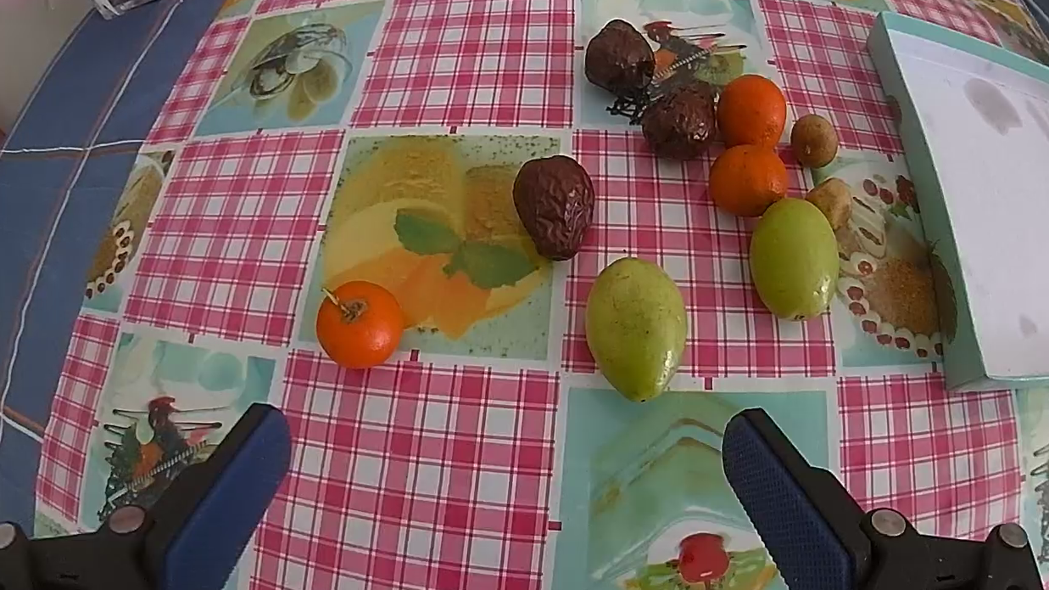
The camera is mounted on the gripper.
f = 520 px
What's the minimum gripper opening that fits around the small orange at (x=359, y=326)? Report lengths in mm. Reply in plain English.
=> Around 34 mm, I'd say.
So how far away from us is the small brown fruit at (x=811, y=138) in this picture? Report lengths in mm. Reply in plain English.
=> Roughly 215 mm from the viewpoint.
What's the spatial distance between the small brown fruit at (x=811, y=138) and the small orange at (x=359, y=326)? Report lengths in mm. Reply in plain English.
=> Around 221 mm.
